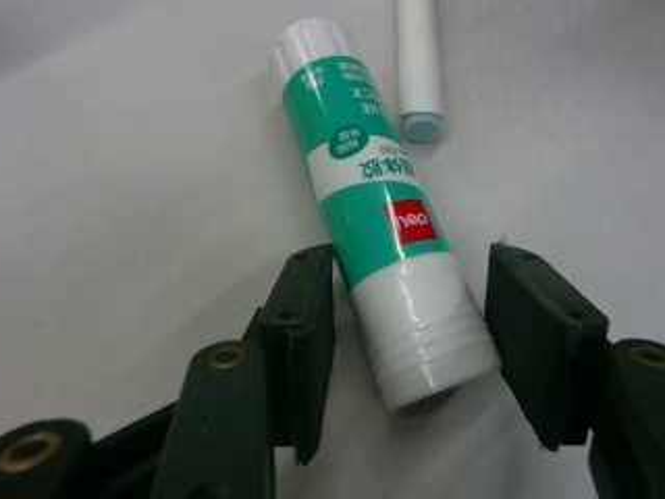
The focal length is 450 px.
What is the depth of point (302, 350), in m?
0.066
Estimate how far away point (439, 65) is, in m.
0.139
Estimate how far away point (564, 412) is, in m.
0.069
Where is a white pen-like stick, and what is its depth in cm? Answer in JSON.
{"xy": [414, 104], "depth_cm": 12.7}
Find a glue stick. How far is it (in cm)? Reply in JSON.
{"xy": [431, 348], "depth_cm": 9.0}
